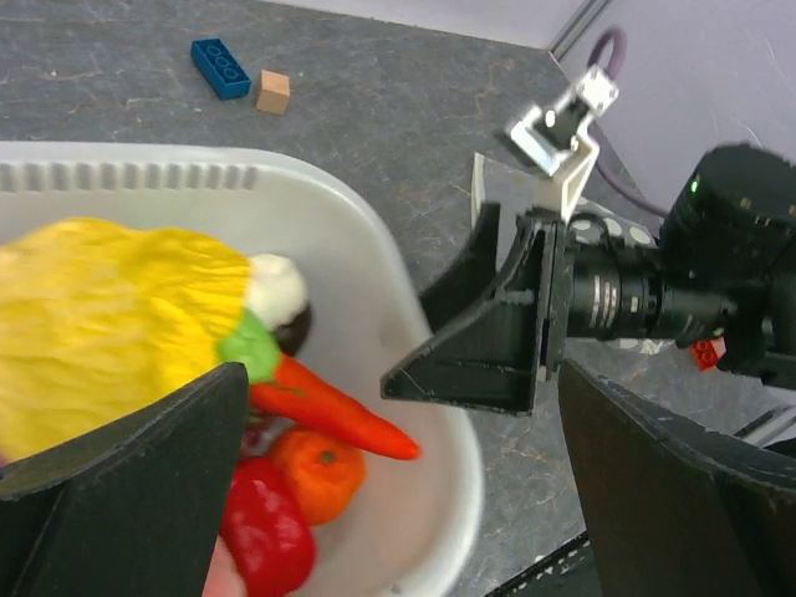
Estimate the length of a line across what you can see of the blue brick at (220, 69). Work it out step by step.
Actual size: about 7.2 cm
Edges: (199, 40), (240, 96)
Apparent size = sqrt((240 - 199)^2 + (96 - 40)^2) = 69 px
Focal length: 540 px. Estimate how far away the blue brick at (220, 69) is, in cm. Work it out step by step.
Distance from the camera = focal length * actual size / apparent size = 540 * 7.2 / 69 = 56.3 cm
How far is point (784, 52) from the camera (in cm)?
72.6
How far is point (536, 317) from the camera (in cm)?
26.6
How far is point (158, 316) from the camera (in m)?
0.229
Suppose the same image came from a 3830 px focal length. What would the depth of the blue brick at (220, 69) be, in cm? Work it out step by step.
Distance from the camera = focal length * actual size / apparent size = 3830 * 7.2 / 69 = 399.7 cm
